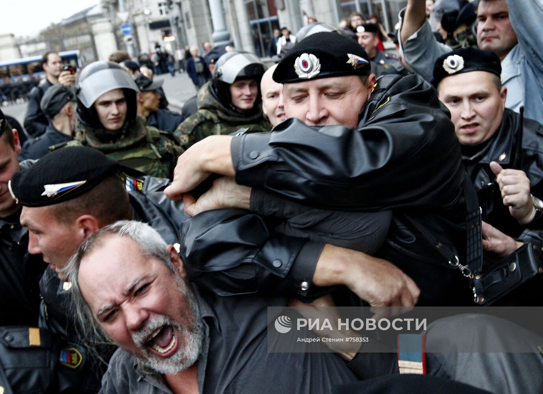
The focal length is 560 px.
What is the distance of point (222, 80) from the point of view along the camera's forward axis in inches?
206

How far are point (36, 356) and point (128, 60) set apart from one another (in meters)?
6.05

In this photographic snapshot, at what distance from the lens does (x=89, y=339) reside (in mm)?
2660

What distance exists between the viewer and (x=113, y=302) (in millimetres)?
2023

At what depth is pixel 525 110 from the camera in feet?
10.8

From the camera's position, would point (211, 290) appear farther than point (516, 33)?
No

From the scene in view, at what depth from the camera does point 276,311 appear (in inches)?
77.4

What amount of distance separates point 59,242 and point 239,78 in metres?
3.03

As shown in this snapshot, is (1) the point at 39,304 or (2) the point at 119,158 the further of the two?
(2) the point at 119,158

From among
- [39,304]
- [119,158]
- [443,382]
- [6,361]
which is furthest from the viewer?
[119,158]

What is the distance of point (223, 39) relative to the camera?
976 centimetres

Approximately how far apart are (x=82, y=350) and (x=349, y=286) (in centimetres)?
173

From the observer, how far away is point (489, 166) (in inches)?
102

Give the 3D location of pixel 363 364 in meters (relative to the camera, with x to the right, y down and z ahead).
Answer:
(0.31, 0.56, 1.88)

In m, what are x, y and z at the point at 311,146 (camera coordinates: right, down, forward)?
(0.11, -0.14, 1.59)

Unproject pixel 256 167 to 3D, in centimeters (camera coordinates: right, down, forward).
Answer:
(-4, -9, 164)

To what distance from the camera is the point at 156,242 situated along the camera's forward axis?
217 cm

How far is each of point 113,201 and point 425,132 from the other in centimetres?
156

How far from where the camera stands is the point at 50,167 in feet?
8.27

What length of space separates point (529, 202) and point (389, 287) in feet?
3.05

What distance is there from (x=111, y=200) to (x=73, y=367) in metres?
0.87

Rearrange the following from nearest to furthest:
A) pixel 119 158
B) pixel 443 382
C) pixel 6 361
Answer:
pixel 443 382 → pixel 6 361 → pixel 119 158
